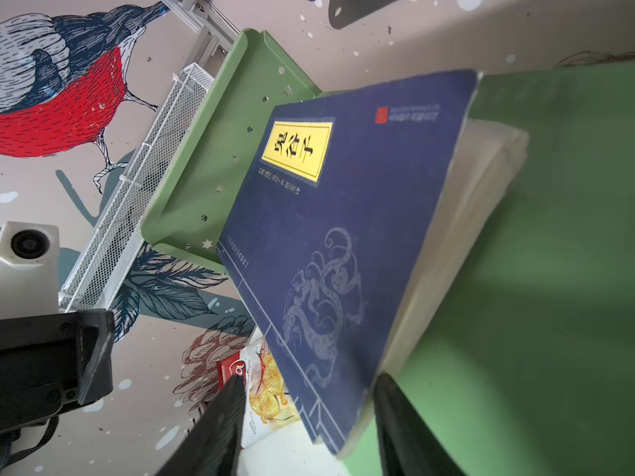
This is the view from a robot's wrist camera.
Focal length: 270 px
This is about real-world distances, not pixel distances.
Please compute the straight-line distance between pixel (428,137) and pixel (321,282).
74 mm
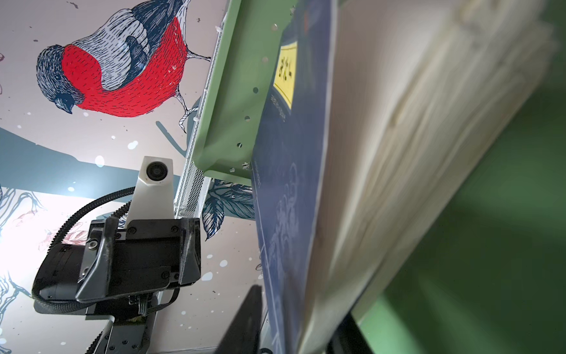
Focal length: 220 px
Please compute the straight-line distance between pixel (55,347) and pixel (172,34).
806 mm
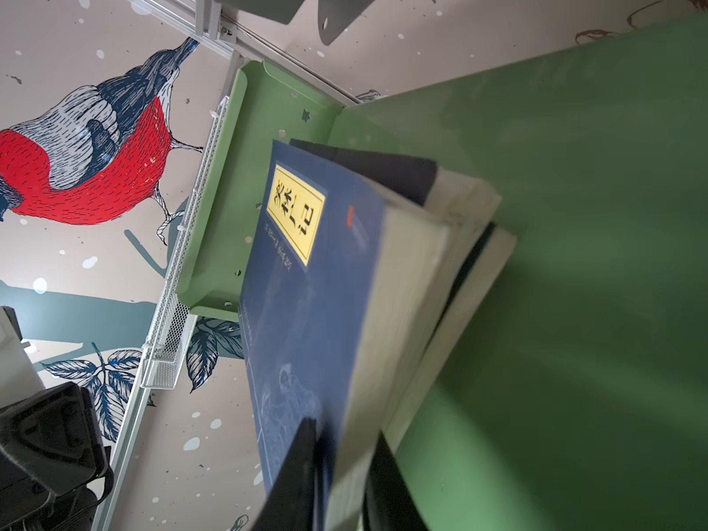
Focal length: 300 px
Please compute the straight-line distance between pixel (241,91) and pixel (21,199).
470 mm
